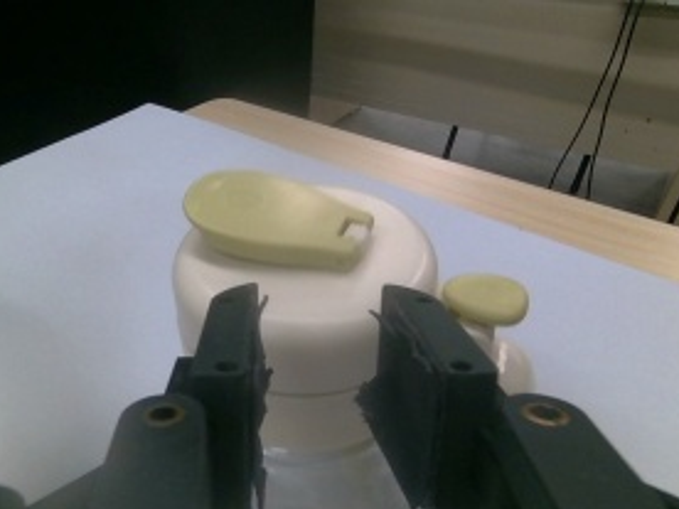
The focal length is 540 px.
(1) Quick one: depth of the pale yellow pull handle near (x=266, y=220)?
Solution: 5.9 inches
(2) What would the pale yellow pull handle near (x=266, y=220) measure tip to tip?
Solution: 1.9 inches
